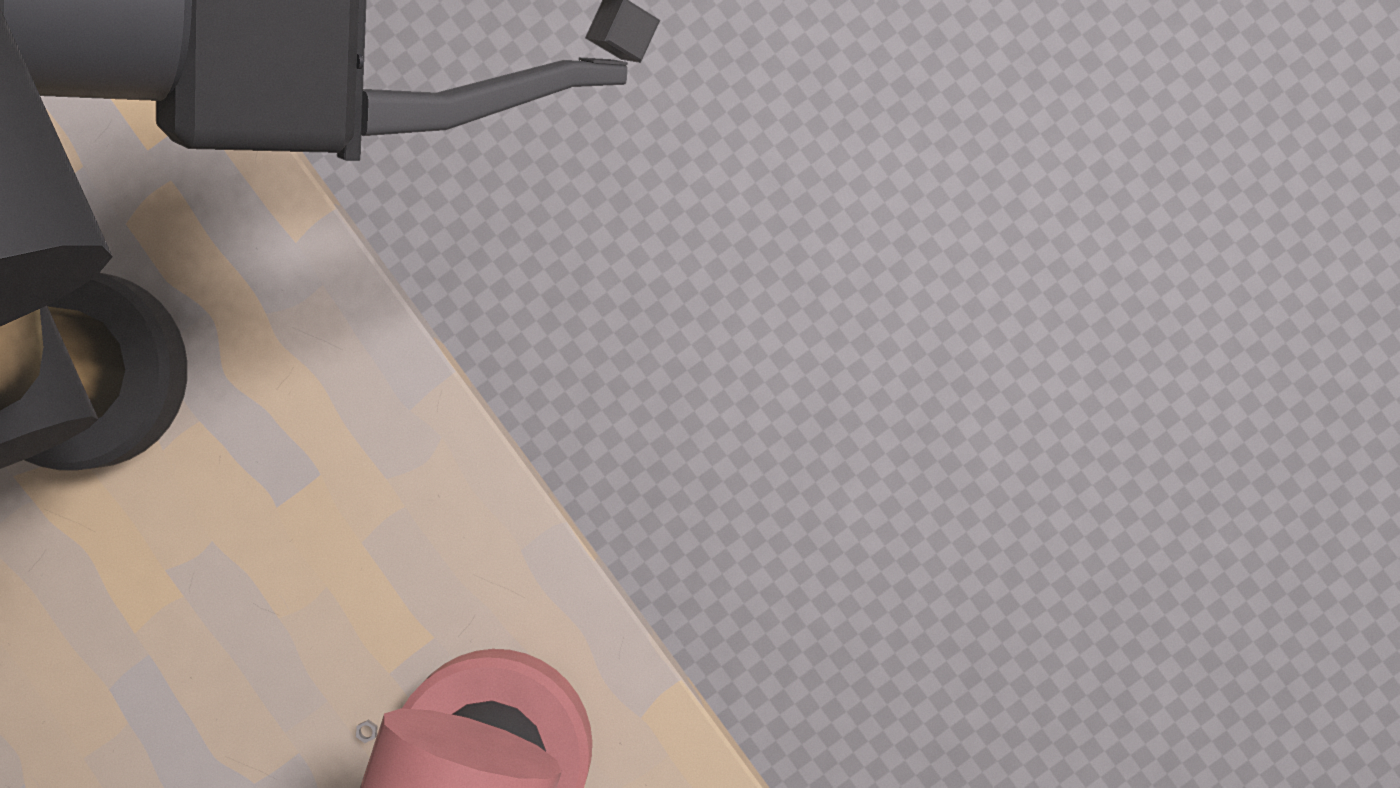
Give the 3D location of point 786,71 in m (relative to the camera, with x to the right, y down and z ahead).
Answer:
(0.089, -0.331, 1.629)

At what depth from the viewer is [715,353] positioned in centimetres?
162.9

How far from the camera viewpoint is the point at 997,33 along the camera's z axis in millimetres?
1629

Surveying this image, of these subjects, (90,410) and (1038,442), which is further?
(1038,442)

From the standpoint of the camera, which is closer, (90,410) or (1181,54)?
(90,410)

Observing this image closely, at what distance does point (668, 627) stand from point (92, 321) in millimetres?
950

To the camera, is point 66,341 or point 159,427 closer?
point 66,341

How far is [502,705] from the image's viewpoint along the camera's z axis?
0.766 m

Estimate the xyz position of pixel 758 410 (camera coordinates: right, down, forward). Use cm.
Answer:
(6.0, 1.7, 162.9)

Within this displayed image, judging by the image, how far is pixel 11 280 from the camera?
1.311 feet

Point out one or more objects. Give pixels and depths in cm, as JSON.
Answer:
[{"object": "nut", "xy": [362, 736], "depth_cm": 80.3}]

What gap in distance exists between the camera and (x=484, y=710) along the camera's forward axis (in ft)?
2.447

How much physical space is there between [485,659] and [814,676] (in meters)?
0.898

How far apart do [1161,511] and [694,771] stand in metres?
0.954

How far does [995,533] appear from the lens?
162.9 cm

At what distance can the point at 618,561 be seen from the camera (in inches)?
64.13

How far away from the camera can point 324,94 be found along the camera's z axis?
0.529 meters

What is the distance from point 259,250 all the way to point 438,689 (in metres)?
0.240
